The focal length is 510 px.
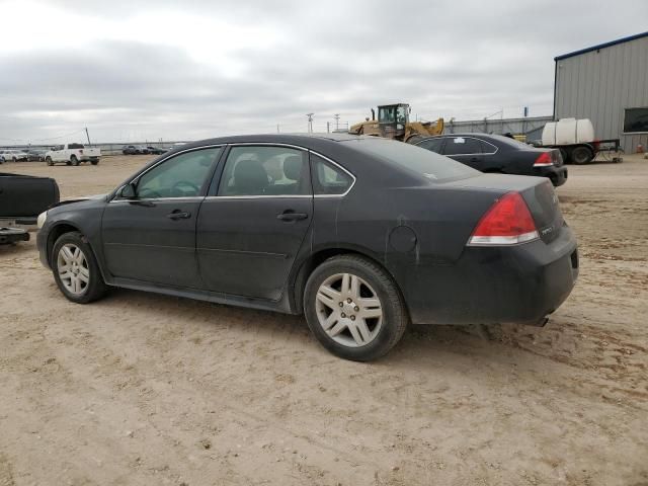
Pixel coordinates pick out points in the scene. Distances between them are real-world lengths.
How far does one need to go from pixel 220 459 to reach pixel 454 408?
1.29 metres

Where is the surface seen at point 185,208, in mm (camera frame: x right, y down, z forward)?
(-1095, -277, 4078)

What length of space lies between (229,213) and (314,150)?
2.61ft

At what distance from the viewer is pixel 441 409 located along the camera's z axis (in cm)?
286

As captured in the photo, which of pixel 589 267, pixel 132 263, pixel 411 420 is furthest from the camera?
pixel 589 267

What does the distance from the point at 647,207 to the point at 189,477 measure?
9.80 metres

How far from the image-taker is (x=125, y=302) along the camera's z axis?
4.90 meters

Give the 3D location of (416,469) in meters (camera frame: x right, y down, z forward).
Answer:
(0.42, 1.04, 2.36)

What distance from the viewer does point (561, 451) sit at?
2.44 meters

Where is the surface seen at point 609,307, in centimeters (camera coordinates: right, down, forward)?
(238, 54, 430)

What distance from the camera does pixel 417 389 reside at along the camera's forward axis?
3.09 meters

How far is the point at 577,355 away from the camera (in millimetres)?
3439

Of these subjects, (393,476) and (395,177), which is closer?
(393,476)

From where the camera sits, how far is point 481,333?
12.7ft

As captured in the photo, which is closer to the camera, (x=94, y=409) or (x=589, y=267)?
(x=94, y=409)

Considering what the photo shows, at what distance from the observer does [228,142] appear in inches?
161

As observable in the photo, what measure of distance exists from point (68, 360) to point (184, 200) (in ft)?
4.72

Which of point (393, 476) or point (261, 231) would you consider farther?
point (261, 231)

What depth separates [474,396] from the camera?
2992mm

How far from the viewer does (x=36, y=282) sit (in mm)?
5746

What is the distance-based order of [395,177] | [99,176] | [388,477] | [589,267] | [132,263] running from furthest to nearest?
1. [99,176]
2. [589,267]
3. [132,263]
4. [395,177]
5. [388,477]

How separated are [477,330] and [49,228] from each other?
4.09 metres

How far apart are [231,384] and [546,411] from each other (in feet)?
6.03
